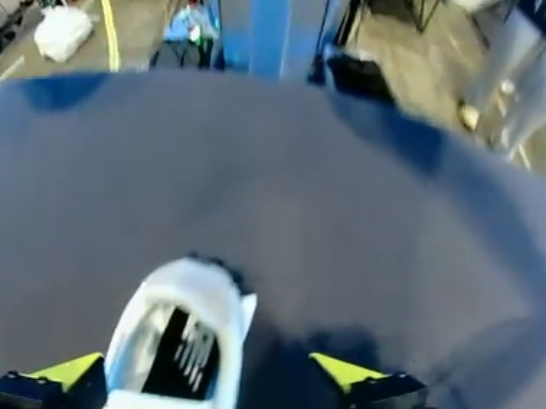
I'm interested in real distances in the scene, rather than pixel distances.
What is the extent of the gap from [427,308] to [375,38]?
170.2 centimetres

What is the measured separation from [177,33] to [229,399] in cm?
107.0

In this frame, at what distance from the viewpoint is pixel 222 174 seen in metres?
0.299

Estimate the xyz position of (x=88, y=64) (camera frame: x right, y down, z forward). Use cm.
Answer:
(-91.0, -78.4, 126.9)

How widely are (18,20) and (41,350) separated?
8.342 feet

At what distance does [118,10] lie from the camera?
1450 millimetres

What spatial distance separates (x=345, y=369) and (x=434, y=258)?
260 millimetres

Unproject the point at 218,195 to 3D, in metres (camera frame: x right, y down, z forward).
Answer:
(-0.053, -0.009, 0.292)

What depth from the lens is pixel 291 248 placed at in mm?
283

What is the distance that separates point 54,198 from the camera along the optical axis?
0.271m

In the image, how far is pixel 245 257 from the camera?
27.6 cm

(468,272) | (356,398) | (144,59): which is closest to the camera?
(356,398)

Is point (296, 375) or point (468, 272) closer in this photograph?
point (296, 375)

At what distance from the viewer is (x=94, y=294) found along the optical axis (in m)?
0.245

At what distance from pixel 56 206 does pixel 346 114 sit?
34.2 cm

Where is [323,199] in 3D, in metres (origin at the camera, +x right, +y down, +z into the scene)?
(0.051, -0.006, 0.303)

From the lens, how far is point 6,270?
0.236 m

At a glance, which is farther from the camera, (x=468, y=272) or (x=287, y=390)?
(x=468, y=272)

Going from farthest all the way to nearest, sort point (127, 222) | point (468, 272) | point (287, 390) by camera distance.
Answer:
point (468, 272) → point (127, 222) → point (287, 390)

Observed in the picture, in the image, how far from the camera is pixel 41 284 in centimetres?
23.9

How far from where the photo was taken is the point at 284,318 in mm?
261

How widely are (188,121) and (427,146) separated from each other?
287 mm
